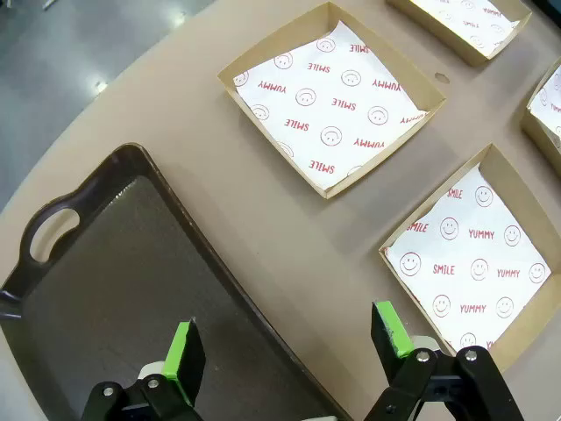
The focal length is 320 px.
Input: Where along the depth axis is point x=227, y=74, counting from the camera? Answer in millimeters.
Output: Approx. 249 mm
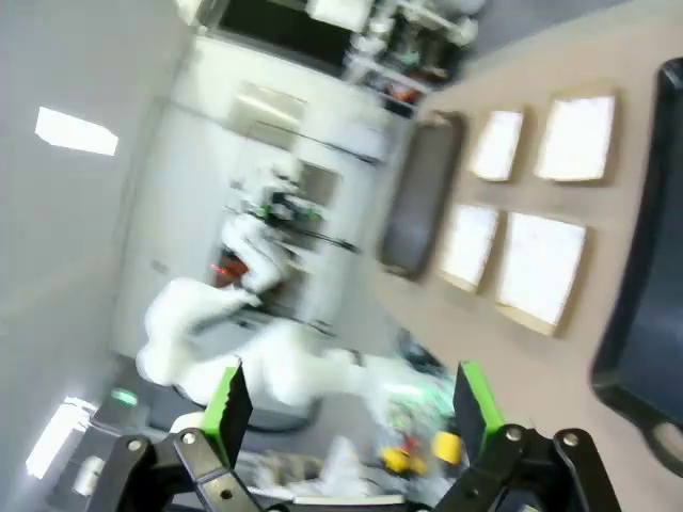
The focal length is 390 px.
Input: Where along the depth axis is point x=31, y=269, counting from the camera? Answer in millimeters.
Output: Approx. 1962 mm
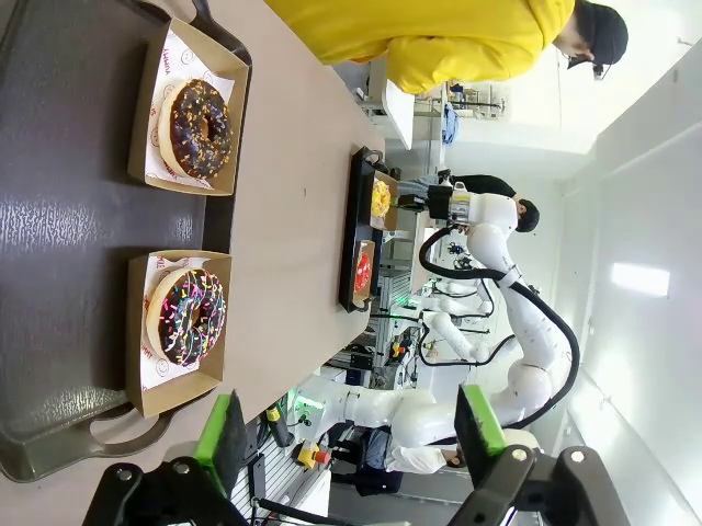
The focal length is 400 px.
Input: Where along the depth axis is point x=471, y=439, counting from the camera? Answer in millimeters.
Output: Approx. 112 mm
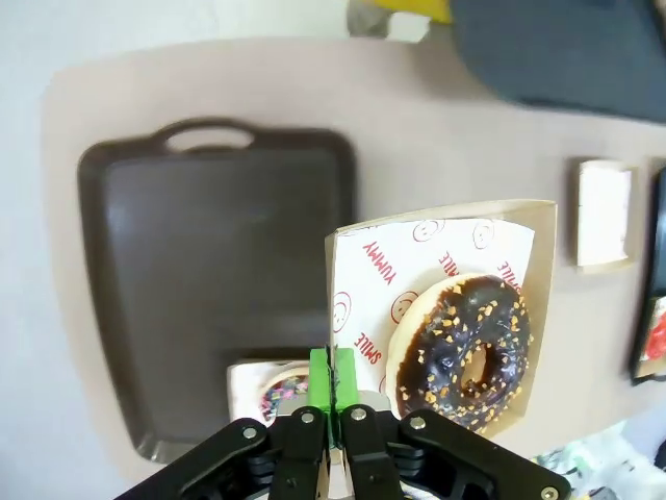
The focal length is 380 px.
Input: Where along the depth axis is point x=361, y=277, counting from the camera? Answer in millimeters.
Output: Approx. 138 mm
